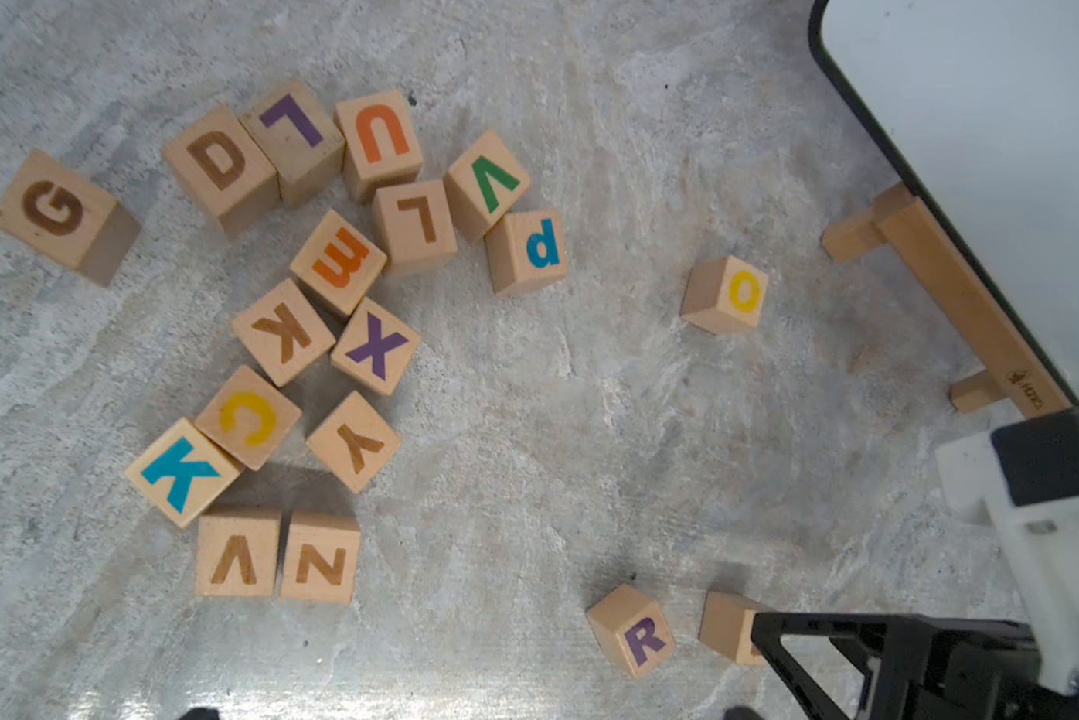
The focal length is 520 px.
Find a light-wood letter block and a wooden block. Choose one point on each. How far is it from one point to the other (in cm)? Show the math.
Light-wood letter block: pixel (182, 471), depth ≈ 20.1 cm
Wooden block: pixel (53, 209), depth ≈ 18.5 cm
Gap in the image plane ≈ 9.6 cm
Depth gap = 20.1 − 18.5 = 1.6 cm
Total distance = √(gap in the image plane² + depth gap²) = √(9.6² + 1.6²) = 9.7 cm
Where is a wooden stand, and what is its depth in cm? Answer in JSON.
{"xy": [898, 223], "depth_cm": 28.0}
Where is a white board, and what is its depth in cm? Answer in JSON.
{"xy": [1027, 74], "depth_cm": 23.7}
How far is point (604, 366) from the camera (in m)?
0.29
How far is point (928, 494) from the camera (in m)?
0.37
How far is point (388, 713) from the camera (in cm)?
26.0
